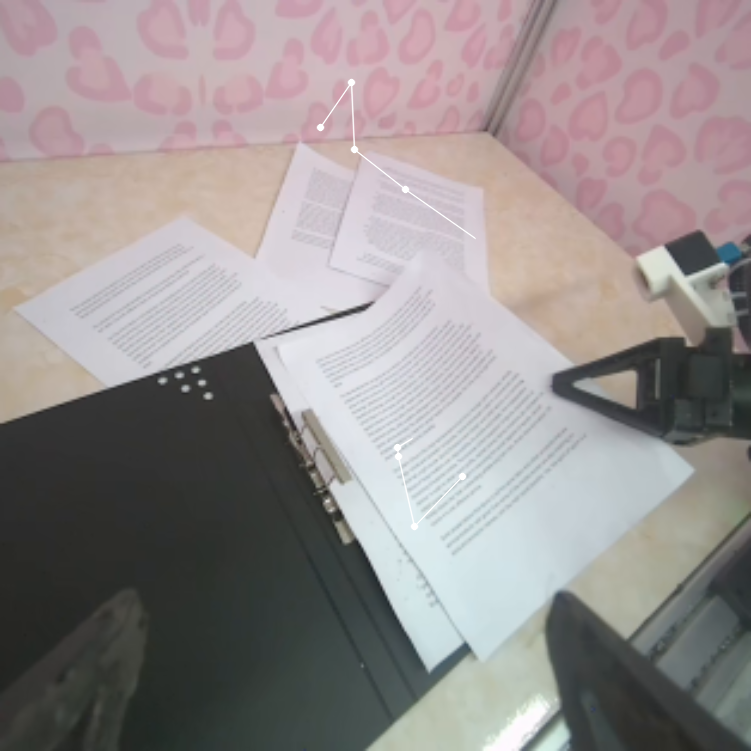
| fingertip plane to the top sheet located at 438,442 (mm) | 263 |
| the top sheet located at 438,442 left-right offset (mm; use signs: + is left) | -94 |
